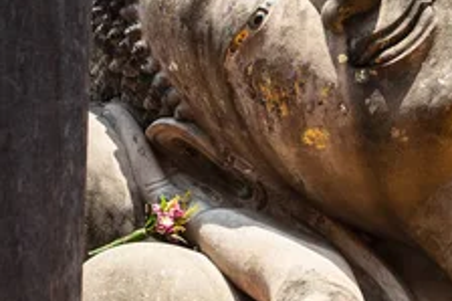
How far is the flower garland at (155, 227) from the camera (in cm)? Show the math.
Endpoints: (87, 252), (187, 238)
True size ~ 21.1 cm
Apparent size = sqrt((187 - 87)**2 + (252 - 238)**2) = 101 px
Focal length ~ 1620 px
Depth = focal length * true size / apparent size = 1620 * 21.1 / 101 = 338.4 cm
